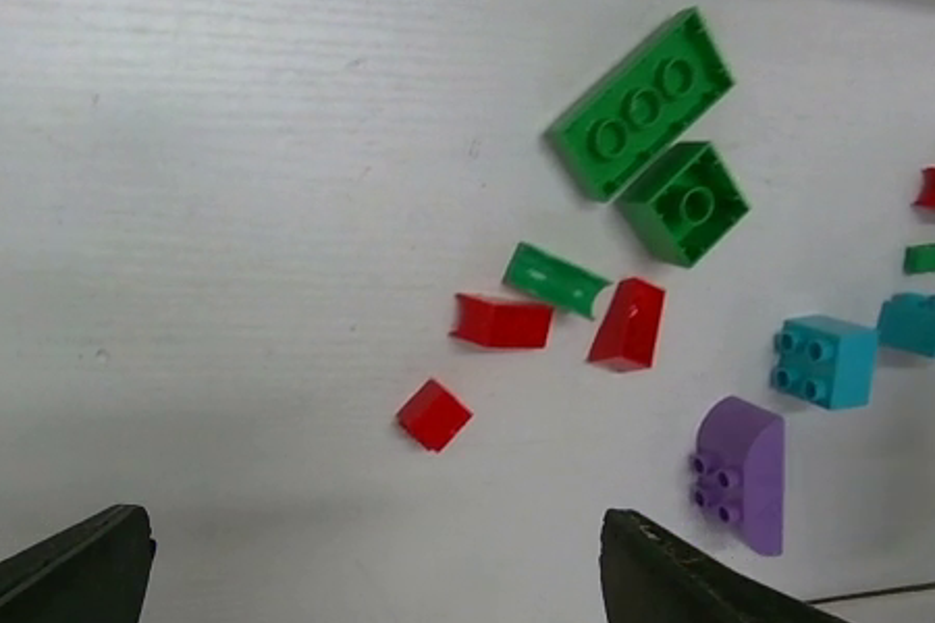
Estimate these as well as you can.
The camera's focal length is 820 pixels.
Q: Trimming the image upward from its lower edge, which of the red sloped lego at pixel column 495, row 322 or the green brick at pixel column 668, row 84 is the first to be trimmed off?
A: The red sloped lego
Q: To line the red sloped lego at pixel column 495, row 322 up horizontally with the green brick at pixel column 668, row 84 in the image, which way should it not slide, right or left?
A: Left
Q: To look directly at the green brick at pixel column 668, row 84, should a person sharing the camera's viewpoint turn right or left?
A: Right
